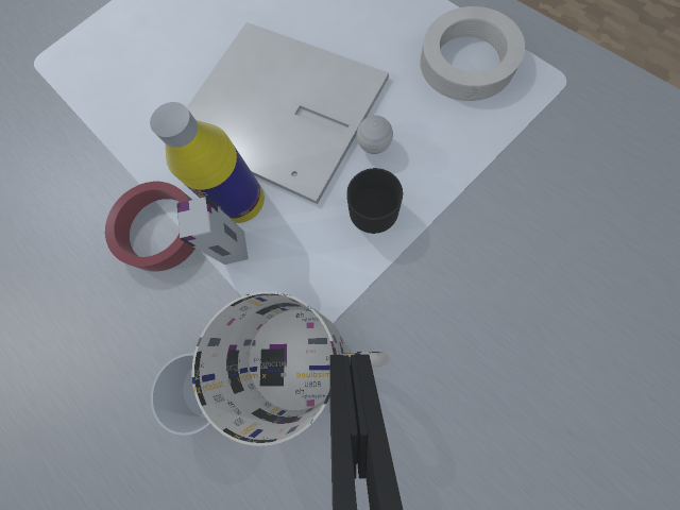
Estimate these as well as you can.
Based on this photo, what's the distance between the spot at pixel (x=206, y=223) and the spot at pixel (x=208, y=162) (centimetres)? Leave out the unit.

5.0

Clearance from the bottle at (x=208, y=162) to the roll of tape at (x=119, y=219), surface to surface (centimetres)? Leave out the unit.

1.8

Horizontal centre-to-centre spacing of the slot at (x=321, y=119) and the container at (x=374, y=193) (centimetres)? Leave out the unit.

12.6

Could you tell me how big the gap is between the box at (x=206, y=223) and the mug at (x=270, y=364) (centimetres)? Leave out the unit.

6.8

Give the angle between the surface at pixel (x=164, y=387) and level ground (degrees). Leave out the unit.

86

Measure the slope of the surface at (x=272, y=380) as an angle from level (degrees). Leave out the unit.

0

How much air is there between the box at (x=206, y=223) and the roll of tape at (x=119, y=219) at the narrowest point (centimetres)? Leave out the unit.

2.3

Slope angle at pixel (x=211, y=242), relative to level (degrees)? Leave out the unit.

90

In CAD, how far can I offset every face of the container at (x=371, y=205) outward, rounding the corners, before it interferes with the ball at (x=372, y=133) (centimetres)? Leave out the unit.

3.3

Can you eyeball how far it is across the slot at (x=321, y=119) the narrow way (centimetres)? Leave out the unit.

1.3

